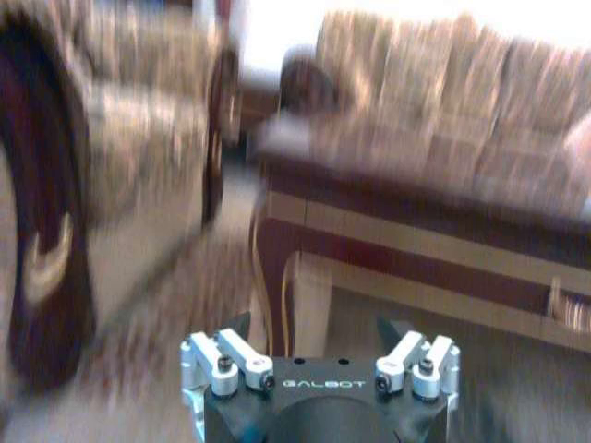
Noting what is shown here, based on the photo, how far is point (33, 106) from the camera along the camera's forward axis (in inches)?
20.72

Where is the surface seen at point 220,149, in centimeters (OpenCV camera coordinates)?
(-36.2, -25.0, 137.0)

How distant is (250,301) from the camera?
3.497 ft

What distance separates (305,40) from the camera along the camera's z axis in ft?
7.800

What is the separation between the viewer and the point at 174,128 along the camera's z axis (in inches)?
35.98

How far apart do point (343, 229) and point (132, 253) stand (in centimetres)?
65.7

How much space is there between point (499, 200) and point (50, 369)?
0.977m

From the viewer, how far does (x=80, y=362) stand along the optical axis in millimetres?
761

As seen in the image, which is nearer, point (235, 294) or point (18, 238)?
point (18, 238)

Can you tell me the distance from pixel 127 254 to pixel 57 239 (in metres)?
0.260

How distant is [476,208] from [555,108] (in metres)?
1.566

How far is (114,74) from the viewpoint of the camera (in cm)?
121.4

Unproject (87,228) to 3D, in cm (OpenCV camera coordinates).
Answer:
(-50.1, 1.2, 70.3)

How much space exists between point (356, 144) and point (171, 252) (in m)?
0.816

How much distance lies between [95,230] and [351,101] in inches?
53.23

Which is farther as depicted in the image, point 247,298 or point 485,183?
point 247,298

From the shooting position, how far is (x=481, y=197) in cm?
55.1

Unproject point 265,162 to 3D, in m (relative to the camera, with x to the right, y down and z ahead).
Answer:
(-0.069, -0.090, 0.608)

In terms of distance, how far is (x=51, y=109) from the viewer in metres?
0.555

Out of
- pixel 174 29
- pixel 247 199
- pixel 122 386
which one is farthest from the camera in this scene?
pixel 247 199

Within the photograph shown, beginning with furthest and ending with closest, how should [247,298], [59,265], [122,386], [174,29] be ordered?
[174,29] > [247,298] > [122,386] > [59,265]

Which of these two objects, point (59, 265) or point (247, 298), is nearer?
point (59, 265)

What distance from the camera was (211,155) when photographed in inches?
51.68
